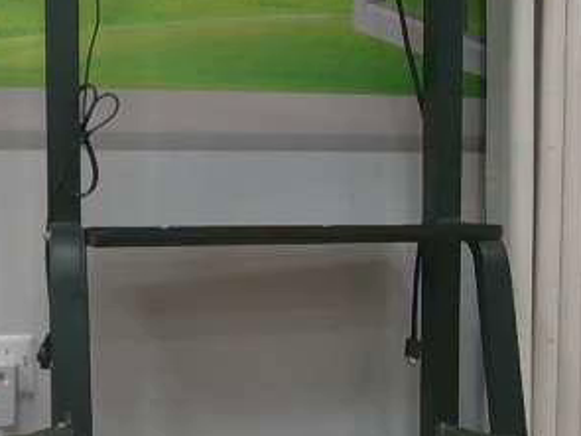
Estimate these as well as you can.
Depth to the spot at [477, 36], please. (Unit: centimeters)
120.4
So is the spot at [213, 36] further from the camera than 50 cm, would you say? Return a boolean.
True
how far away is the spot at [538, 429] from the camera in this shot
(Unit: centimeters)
108.1
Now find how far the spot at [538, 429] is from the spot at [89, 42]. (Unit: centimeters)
81.6
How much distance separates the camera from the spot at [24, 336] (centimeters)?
102.3
